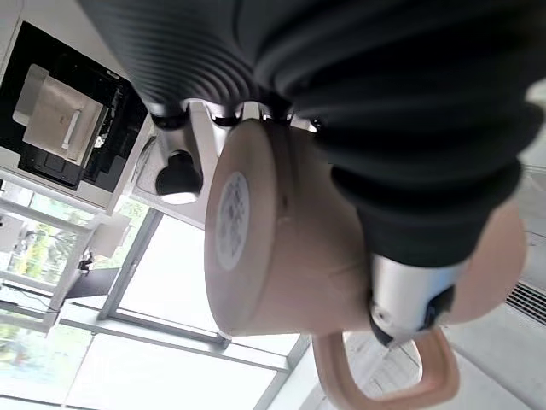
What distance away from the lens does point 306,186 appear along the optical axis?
81 millimetres

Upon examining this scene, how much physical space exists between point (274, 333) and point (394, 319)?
0.131ft

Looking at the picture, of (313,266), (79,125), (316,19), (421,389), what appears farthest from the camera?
(79,125)

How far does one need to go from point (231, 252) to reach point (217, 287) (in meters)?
0.018

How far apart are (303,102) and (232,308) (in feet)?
0.234

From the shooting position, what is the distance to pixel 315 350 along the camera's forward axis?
101mm

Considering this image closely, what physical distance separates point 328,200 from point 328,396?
0.074 m

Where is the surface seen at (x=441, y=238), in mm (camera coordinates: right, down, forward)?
(39, 4, 63)

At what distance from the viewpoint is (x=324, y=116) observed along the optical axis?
0.203 ft

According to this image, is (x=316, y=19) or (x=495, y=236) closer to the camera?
(x=316, y=19)

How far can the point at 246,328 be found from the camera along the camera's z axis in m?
0.089

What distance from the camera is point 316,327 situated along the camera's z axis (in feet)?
0.305

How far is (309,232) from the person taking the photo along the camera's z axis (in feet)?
0.272

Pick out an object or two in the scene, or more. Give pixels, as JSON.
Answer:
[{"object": "loop handle", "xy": [383, 385]}]

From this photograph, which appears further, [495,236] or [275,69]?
[495,236]

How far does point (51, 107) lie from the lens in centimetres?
104.3

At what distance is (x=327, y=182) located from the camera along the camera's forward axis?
83mm

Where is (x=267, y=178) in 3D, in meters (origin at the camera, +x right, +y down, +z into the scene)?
(-0.004, -0.013, 0.083)
